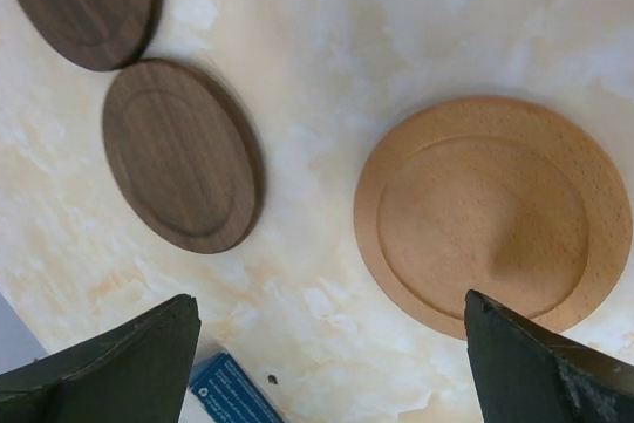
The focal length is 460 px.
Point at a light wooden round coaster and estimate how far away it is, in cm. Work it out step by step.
Position in the image: (488, 195)
Edges: (356, 225), (628, 206)
Apparent size = √((628 - 356)² + (225 - 206)²) = 273 px
Physical size ≈ 8.7 cm
Distance from the camera = focal length × physical size / apparent size = 460 × 8.7 / 273 = 14.7 cm
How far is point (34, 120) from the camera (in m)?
0.249
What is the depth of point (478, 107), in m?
0.136
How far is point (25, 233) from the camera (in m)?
0.312
